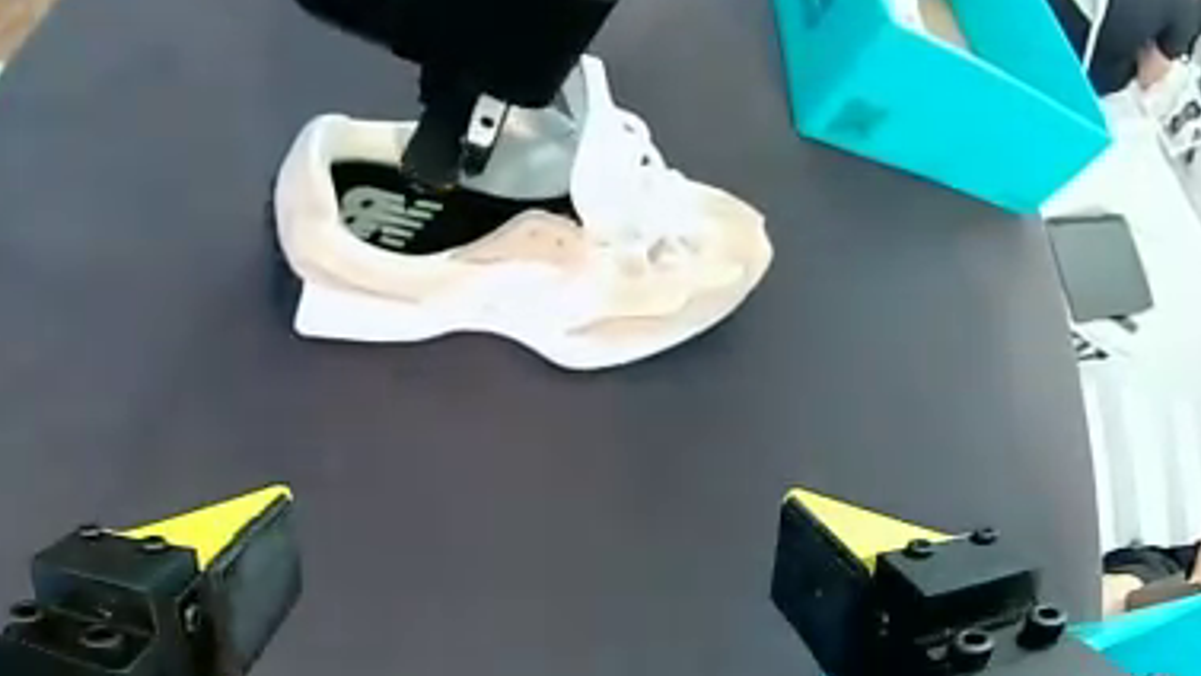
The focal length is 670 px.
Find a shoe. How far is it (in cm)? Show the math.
Pixel: (597, 269)
Edges: (297, 279), (708, 188)
Apparent size = sqrt((708 - 297)^2 + (279 - 188)^2) = 421 px
Actual size: about 22.6 cm
Distance from the camera = focal length * actual size / apparent size = 670 * 22.6 / 421 = 36.0 cm
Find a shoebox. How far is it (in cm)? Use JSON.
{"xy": [973, 97], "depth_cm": 44.7}
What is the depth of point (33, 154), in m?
0.365
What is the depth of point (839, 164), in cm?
52.3
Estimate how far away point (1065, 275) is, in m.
1.182
